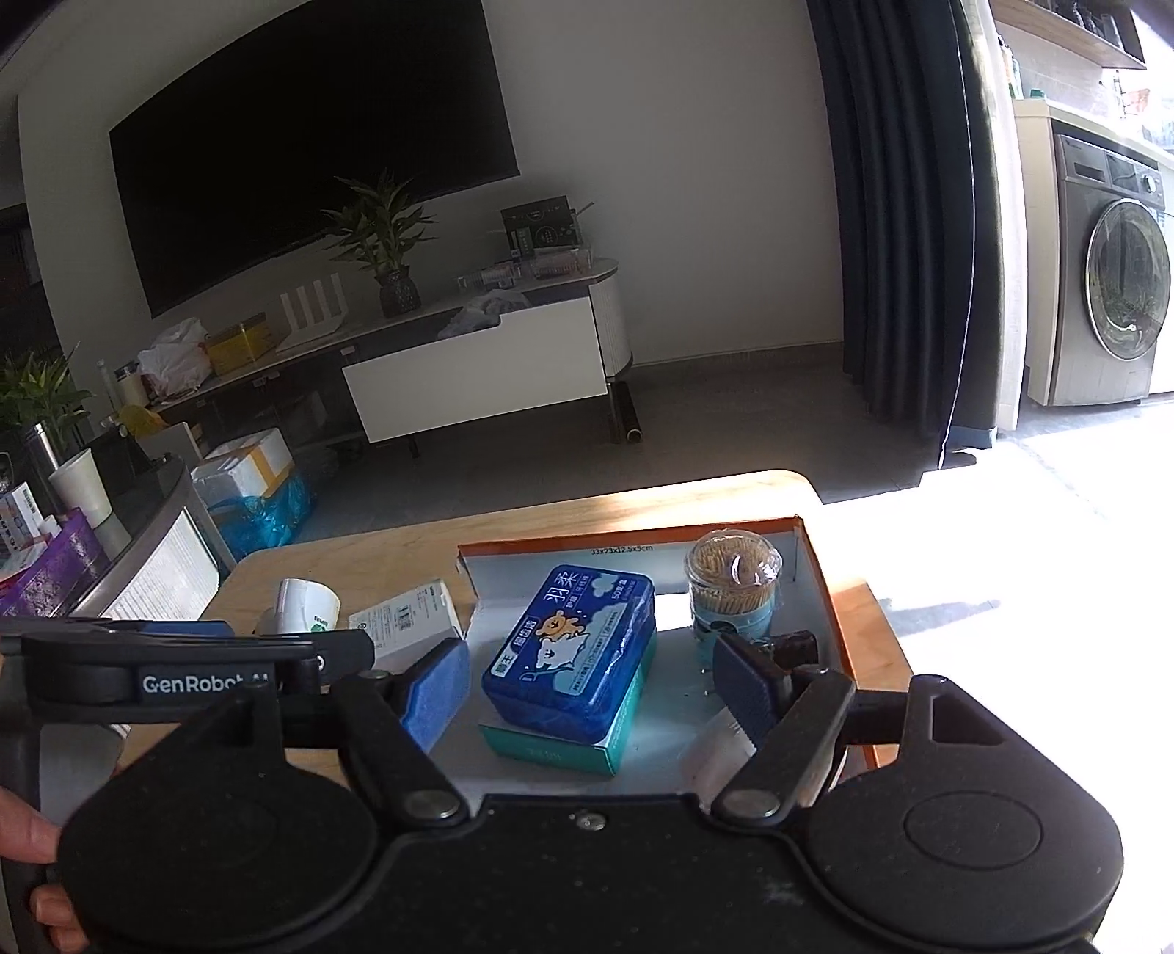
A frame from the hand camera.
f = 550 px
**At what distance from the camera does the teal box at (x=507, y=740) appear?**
Depth: 25.5 centimetres.

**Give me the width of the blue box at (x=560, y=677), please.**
I'd put it at 6.2 centimetres.

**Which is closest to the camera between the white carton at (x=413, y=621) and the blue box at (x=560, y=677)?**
The blue box sits closer.

